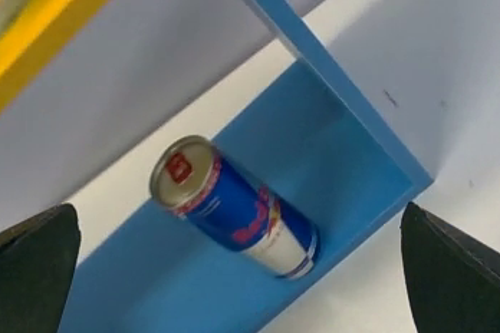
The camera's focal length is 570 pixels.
[INFO] width (the standing can at 234,208) (centimeters): 4.7
